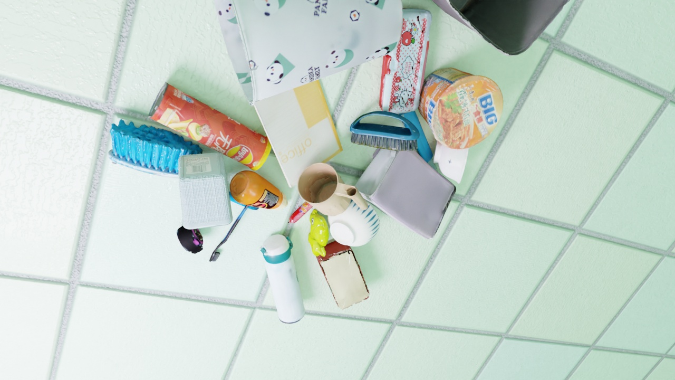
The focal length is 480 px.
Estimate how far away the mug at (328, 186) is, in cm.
96.6
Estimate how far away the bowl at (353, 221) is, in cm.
104.2
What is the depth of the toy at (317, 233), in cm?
106.5
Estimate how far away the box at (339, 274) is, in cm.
114.3
